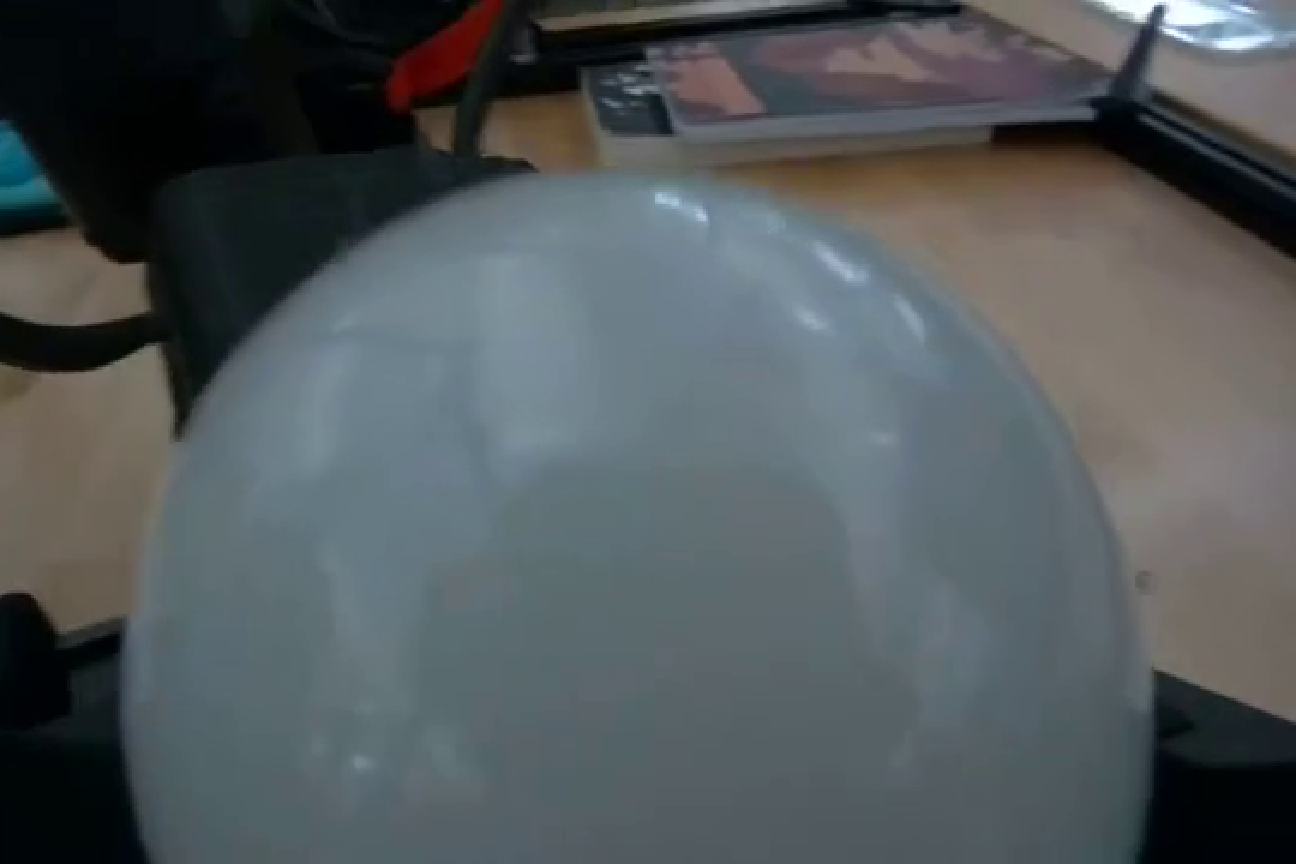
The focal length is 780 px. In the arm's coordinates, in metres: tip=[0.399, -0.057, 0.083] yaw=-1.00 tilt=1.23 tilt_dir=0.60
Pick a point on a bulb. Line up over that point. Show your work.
Bulb: at (637, 531)
Spot straight below the gripper: (620, 568)
Offset right in the picture ≈ -0.001 m
Offset up in the picture ≈ -0.034 m, after correcting for the viewing angle (in raw pixels, the point is above the landing spot)
Picture right, in the arm's axes = (cos(yaw), sin(yaw)) = (cos(-1.00), sin(-1.00)) = (0.540, -0.841)
Picture up, in the arm's axes = (-sin(yaw), cos(yaw)) = (0.841, 0.540)
Move = offset right · picture right + offset up · picture up = -0.001 · (0.540, -0.841) + (-0.034) · (0.841, 0.540) = (-0.029, -0.018) m
New position = tip + move = (0.399, -0.057) + (-0.029, -0.018) = (0.370, -0.075) m
Length of the move = √((-0.029)² + (-0.018)²) = 0.034 m
Lined up before moving (within 0.02 m)? 0.034 ≥ 0.02, so no
